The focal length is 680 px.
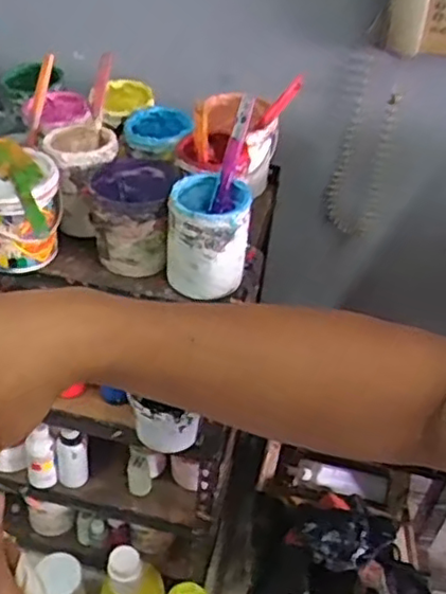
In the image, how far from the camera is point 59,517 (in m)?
1.397

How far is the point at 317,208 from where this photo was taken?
3.886 feet

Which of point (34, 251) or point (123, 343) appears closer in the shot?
point (123, 343)

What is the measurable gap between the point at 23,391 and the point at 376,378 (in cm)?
18.7

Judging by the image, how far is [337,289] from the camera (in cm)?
125.1

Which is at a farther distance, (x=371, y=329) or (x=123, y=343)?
(x=371, y=329)

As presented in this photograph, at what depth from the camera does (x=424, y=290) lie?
1185 millimetres

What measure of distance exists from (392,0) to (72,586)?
1149mm

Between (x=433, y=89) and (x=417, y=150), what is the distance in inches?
3.59

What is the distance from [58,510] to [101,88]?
2.788 feet

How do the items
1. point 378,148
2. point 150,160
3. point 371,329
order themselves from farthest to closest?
1. point 378,148
2. point 150,160
3. point 371,329

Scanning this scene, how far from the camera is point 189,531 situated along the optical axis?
1216 millimetres

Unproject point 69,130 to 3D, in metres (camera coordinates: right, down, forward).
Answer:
(-0.220, -0.237, 0.968)

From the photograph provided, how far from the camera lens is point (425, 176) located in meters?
1.069

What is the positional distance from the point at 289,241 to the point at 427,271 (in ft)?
0.791

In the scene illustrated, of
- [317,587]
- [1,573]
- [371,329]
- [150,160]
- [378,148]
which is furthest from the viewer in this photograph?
[317,587]

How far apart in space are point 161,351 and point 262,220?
2.436ft

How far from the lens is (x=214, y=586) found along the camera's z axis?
1475mm

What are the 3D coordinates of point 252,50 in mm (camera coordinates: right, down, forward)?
(49, -420, 1179)

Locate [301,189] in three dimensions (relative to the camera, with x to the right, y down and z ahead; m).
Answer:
(0.133, -0.184, 1.175)

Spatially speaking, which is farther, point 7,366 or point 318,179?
point 318,179

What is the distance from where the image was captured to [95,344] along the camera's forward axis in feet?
0.986

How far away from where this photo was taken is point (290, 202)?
3.919 feet
